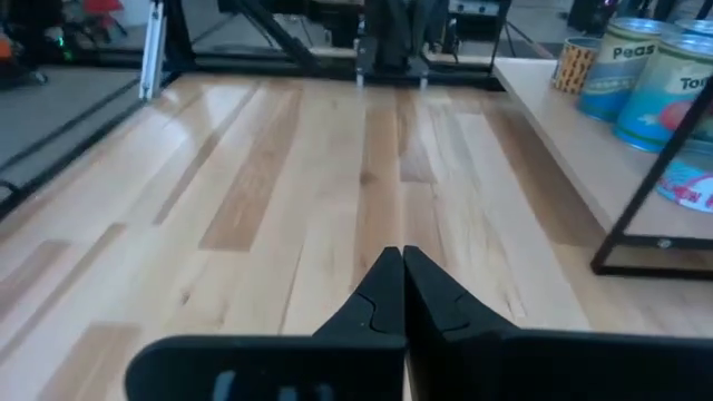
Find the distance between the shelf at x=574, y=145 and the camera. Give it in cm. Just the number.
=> 37.8
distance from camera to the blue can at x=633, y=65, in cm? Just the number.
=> 38.8
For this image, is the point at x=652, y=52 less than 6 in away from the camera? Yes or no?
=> No.
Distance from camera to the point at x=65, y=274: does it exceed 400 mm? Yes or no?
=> No.
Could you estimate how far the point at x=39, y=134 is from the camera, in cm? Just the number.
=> 44.7
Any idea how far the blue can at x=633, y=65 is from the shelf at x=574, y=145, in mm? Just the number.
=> 115
